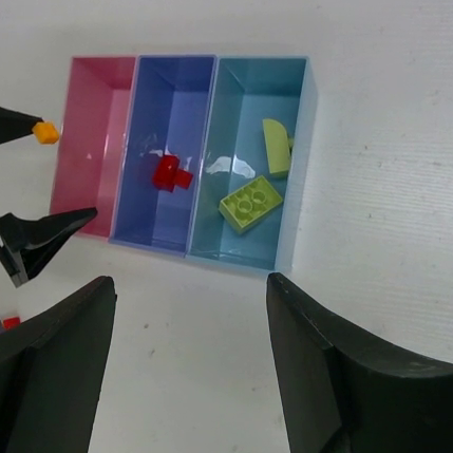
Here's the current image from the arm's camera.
[request] Of left or right, which half of the picture lacks the part of the pink bin seen at (100, 81)?
[reply] right
[request] Which side of the pink bin seen at (100, 81) do I nudge, right or left, so it ends up farther from the middle of the image?
[reply] right
